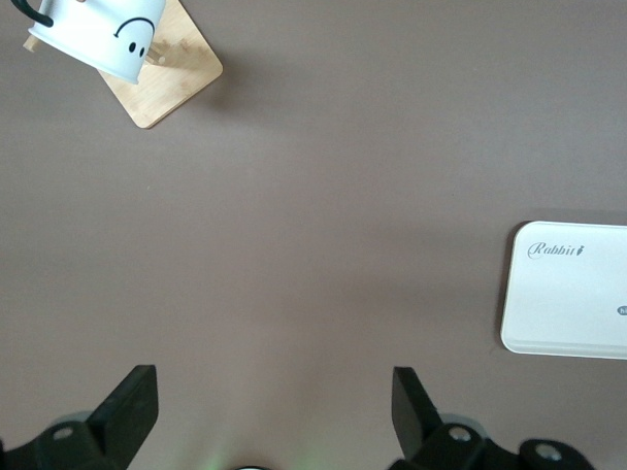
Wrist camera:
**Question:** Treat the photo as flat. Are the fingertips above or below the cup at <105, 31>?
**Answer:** below

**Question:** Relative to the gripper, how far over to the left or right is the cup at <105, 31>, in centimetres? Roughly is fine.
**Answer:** left: 15

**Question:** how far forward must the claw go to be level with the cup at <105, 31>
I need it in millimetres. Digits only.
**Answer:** 176

